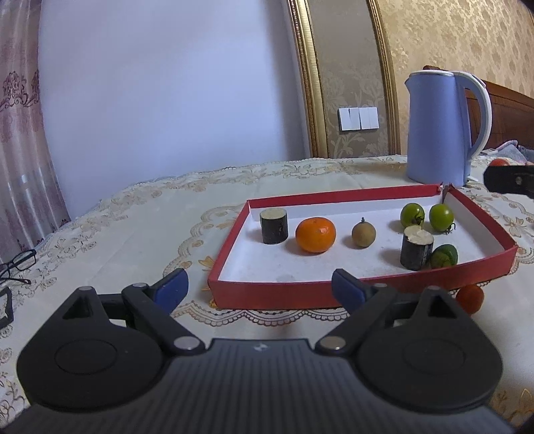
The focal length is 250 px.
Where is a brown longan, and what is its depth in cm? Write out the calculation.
Pixel: (364, 232)
Endpoints: (354, 244), (372, 224)
Apparent size = sqrt((372 - 354)^2 + (244 - 224)^2) = 27 px
Physical size ≈ 3.0 cm
Depth = focal length * physical size / apparent size = 250 * 3.0 / 27 = 27.8 cm
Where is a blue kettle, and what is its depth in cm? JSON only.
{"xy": [437, 130], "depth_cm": 36.3}
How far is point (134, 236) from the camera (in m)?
0.388
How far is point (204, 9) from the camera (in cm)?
75.9
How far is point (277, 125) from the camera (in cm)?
96.4
